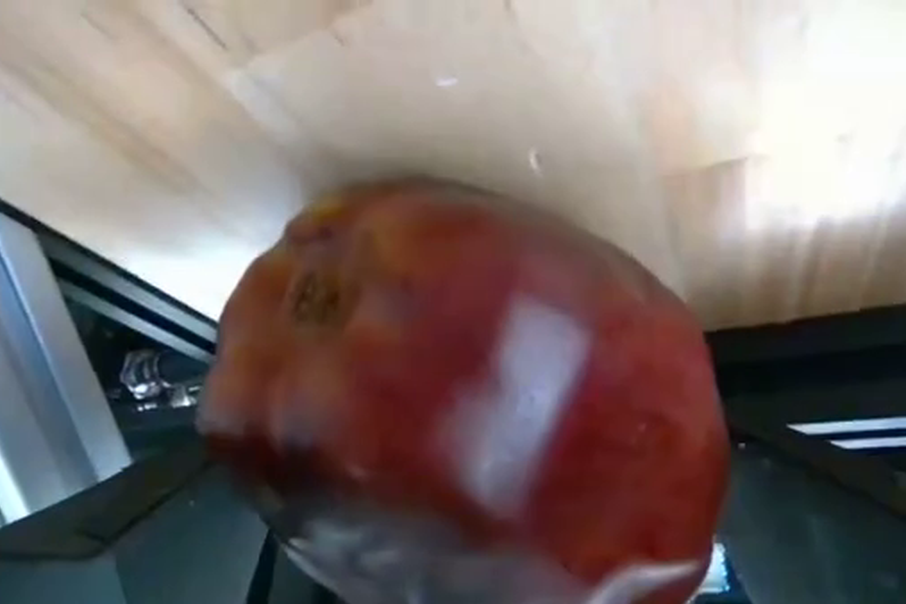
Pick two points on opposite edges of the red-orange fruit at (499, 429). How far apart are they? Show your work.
Physical size ≈ 6.8 cm
Edge pixels: (214, 360), (726, 485)
Apparent size = √((726 - 214)² + (485 - 360)²) = 527 px
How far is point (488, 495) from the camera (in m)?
0.061
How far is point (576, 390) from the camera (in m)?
0.064
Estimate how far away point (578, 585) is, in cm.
6.3
